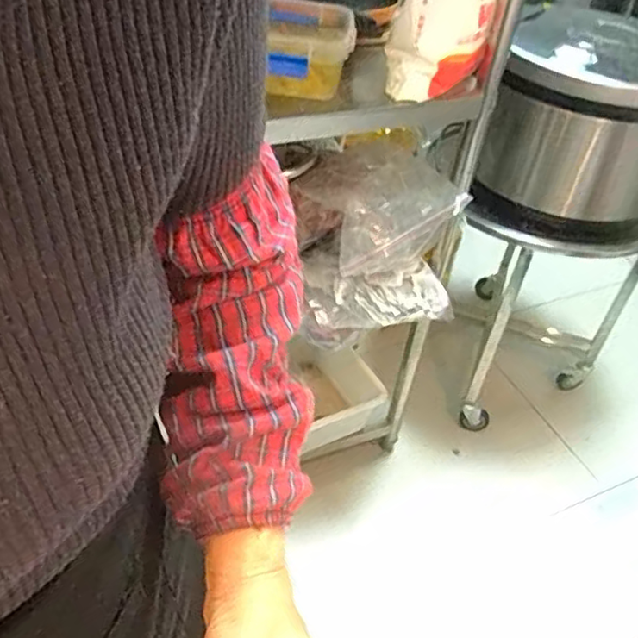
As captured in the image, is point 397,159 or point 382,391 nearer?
point 397,159

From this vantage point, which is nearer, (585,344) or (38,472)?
(38,472)

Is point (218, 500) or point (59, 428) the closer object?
point (59, 428)

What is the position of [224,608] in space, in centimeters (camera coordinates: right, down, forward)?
(-4.9, 15.1, 32.7)

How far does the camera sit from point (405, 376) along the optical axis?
142.7 centimetres

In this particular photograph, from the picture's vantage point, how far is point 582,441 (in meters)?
1.707

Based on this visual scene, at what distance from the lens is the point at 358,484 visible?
5.294 feet

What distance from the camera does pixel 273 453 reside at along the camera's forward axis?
0.359 meters

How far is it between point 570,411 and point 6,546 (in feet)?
5.838

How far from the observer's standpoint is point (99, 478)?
22.3cm

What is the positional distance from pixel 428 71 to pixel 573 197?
0.569 meters

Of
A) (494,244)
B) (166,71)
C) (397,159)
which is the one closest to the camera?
(166,71)

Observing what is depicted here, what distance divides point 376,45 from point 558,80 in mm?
398

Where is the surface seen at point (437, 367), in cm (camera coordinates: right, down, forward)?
(34.5, 14.3, 183.3)

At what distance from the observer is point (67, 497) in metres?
0.214

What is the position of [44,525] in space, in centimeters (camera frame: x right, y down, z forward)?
(-9.4, 7.0, 21.2)

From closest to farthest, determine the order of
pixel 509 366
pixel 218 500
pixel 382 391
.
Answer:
1. pixel 218 500
2. pixel 382 391
3. pixel 509 366

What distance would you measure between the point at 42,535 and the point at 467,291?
202.8 cm

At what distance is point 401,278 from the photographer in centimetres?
114.4

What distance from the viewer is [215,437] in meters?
0.347

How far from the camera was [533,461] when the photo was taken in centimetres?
166.1

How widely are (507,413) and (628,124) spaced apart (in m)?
0.838

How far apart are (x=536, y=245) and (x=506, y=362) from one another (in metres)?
0.666
